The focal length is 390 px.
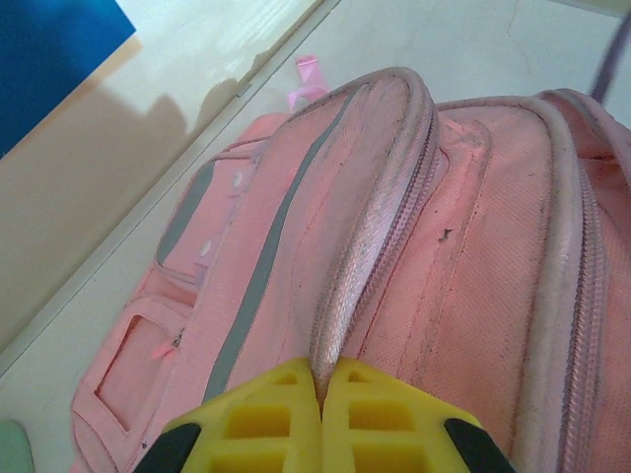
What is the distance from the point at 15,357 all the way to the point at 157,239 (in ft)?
0.636

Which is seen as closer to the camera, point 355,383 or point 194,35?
point 355,383

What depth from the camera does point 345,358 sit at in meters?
0.090

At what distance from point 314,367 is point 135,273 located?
38.4cm

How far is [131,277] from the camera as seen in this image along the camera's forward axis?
41.5 centimetres

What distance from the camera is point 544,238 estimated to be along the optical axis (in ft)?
0.350

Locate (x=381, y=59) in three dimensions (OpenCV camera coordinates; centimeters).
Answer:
(7.9, -21.3, 46.7)

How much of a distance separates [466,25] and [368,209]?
1.534 ft

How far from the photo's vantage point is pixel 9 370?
40.4 cm

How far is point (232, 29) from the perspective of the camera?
461mm

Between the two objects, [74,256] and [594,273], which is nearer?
[594,273]

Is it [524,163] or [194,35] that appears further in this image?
[194,35]

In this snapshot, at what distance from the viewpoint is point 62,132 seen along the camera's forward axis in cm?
36.9

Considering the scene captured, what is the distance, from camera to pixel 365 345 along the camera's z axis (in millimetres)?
106

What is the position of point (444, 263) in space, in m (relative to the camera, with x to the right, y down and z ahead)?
(0.039, 0.008, 0.117)

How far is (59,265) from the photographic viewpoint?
438 millimetres

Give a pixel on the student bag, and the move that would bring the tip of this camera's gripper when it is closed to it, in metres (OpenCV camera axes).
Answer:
(474, 246), offset (0.046, -0.032, 0.023)
